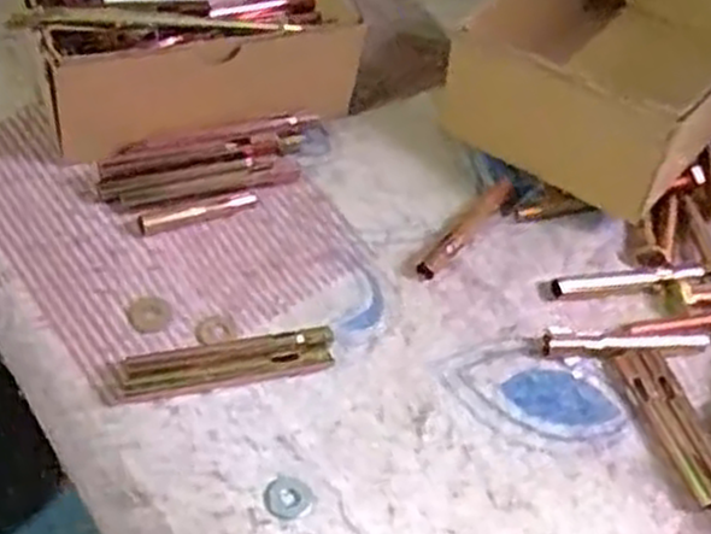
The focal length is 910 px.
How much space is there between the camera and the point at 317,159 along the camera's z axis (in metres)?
0.539

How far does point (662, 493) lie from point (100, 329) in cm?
27.9

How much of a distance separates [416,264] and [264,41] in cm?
14.6

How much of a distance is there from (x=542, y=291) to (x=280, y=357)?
15.1 cm

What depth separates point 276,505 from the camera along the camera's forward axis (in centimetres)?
40.8

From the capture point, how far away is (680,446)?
18.11 inches

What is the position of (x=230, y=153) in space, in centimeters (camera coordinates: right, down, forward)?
(-7.2, -6.4, 51.3)

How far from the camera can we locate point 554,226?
1.765ft

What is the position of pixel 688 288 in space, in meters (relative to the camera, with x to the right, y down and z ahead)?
(0.176, 0.012, 0.517)

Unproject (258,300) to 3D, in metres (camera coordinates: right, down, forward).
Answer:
(-0.053, 0.018, 0.480)

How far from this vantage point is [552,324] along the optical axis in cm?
49.3

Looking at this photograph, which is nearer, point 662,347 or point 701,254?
point 662,347

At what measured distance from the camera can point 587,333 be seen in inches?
19.37

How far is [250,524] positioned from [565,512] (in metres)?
0.145

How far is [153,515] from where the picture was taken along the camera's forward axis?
402 millimetres

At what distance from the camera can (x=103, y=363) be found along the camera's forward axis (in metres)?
0.440

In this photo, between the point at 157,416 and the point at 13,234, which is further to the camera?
the point at 13,234

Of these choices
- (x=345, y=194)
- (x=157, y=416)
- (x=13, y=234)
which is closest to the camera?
(x=157, y=416)

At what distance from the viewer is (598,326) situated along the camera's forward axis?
49.7cm

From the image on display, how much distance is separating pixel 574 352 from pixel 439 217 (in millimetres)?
105

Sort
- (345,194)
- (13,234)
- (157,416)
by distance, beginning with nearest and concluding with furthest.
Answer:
(157,416) → (13,234) → (345,194)

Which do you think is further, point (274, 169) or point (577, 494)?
point (274, 169)

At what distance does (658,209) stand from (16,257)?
36.3cm
